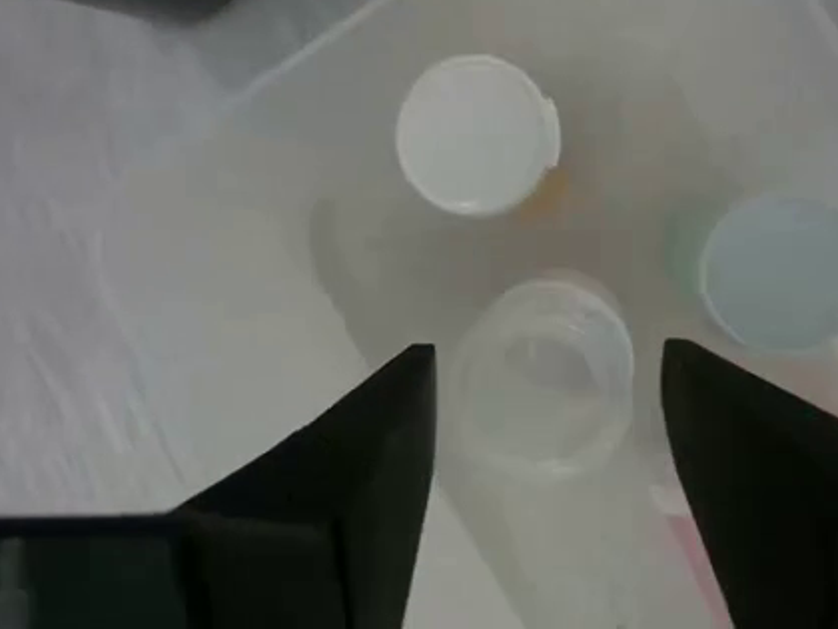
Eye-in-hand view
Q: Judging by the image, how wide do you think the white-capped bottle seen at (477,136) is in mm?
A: 28 mm
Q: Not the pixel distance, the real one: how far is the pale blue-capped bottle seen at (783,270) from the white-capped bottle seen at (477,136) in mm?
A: 55 mm
